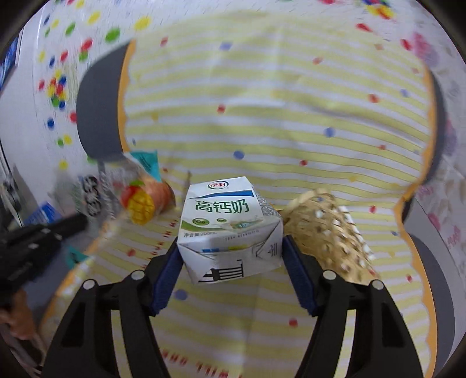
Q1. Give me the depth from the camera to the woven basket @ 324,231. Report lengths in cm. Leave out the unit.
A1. 16.4

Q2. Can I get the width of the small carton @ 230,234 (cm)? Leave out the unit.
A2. 6.2

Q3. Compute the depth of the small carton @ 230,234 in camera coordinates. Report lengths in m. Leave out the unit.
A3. 0.098

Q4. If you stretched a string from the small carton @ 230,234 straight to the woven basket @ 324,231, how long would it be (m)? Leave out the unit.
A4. 0.116

